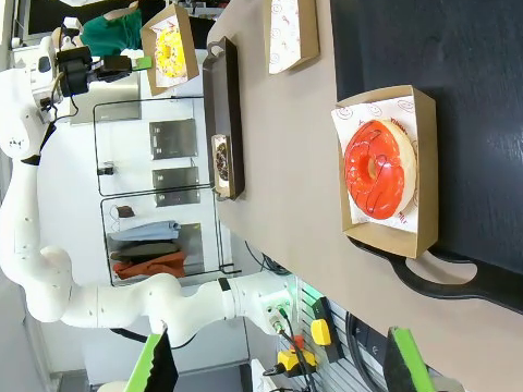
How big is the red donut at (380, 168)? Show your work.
Real size ~ 9.0 cm
Edge pixels: (380, 122), (380, 219)
Apparent size = 219 - 122 = 97 px
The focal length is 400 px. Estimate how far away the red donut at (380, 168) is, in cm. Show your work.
Depth = focal length * real size / apparent size = 400 * 9.0 / 97 = 37.1 cm
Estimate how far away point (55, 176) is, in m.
3.652
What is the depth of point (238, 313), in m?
1.059
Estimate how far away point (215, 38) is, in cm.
100.1
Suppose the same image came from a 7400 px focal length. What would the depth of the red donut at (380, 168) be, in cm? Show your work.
Depth = focal length * real size / apparent size = 7400 * 9.0 / 97 = 686.6 cm
